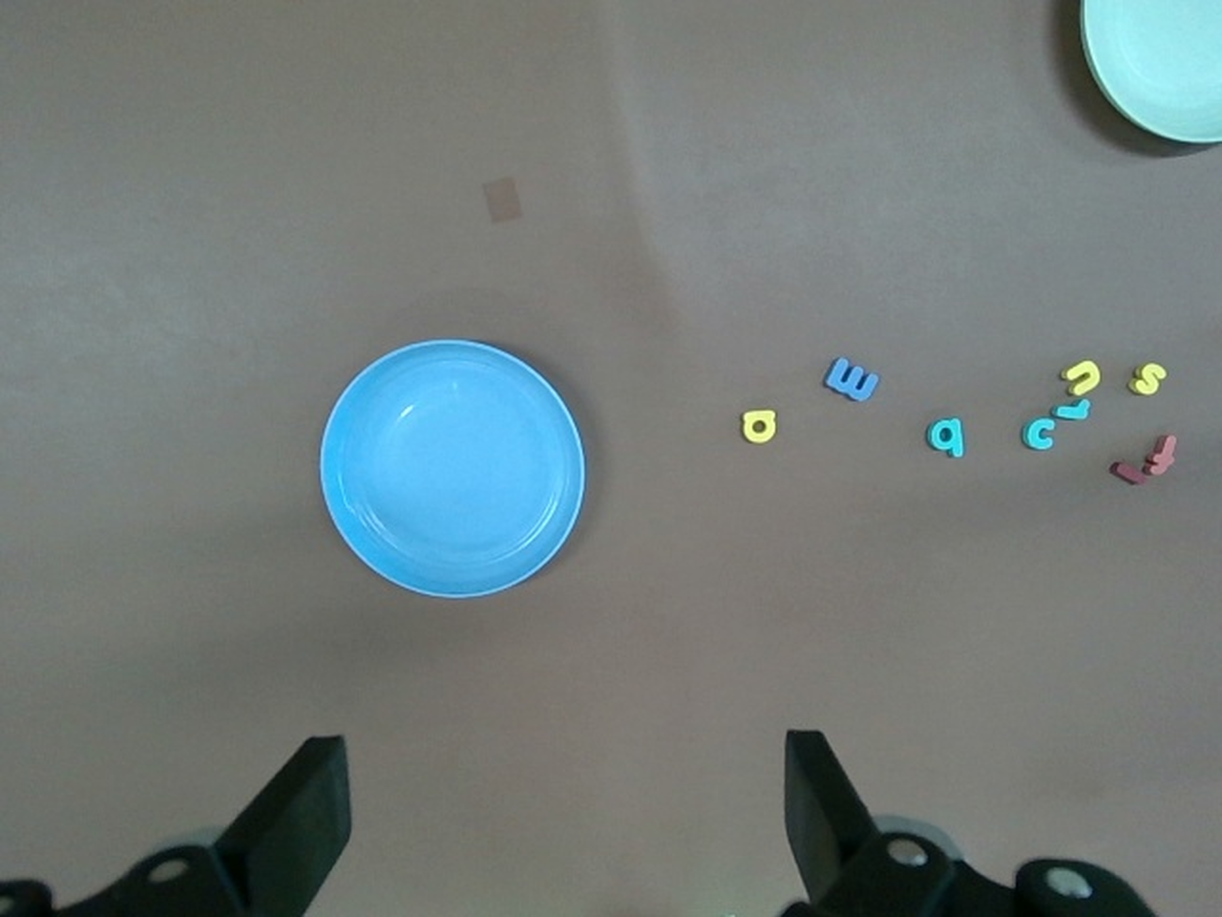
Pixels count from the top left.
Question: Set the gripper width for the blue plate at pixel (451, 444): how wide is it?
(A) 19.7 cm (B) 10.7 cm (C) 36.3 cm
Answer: A

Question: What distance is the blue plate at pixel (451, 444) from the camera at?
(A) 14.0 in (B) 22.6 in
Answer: B

